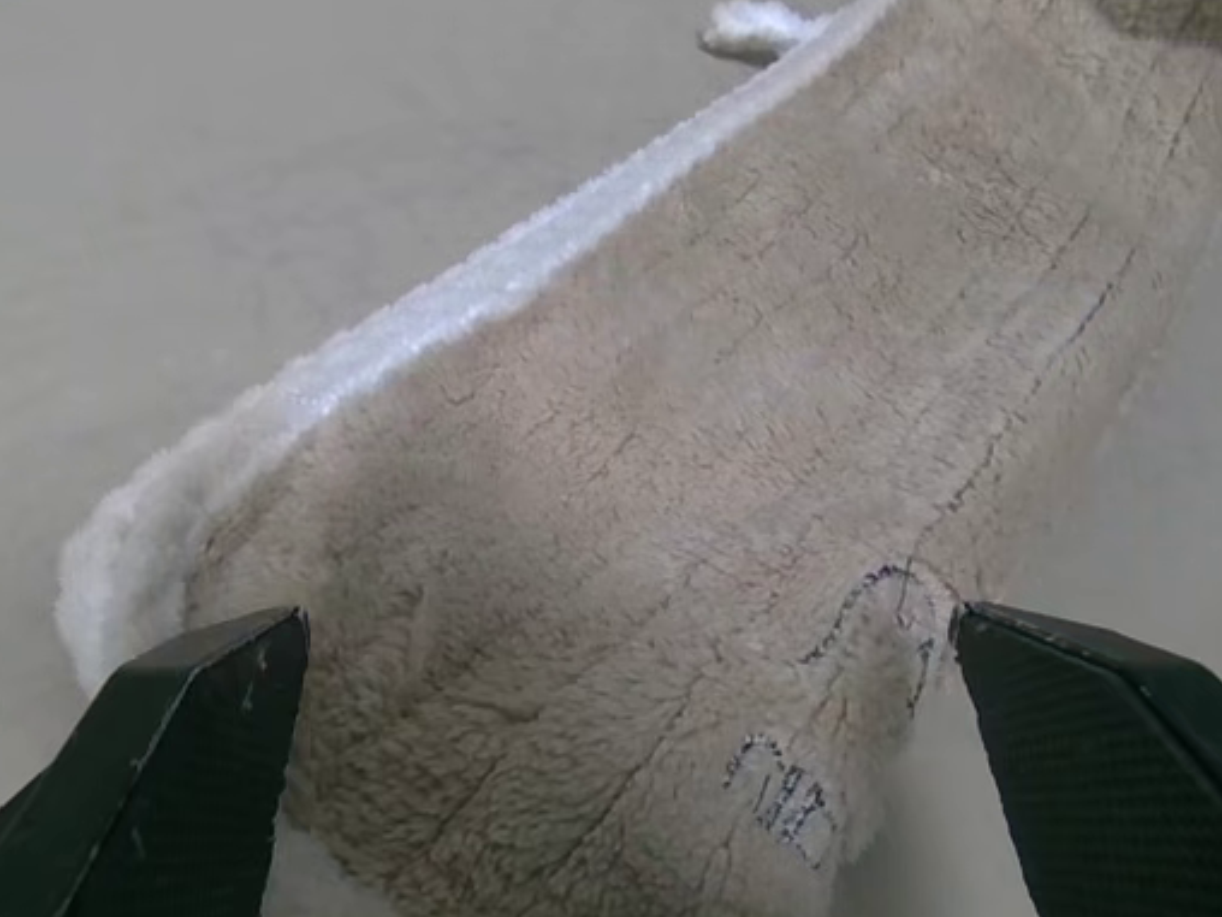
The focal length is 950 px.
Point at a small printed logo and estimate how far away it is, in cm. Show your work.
Pixel: (795, 817)
Endpoints: (734, 755), (830, 839)
Apparent size = √((830 - 734)² + (839 - 755)²) = 128 px
True size ≈ 1.3 cm
Depth = focal length × true size / apparent size = 950 × 1.3 / 128 = 9.6 cm
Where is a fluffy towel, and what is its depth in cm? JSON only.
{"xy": [629, 516], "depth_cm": 11.6}
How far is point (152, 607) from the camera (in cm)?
10.4
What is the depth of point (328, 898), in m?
0.088
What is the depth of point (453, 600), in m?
0.106
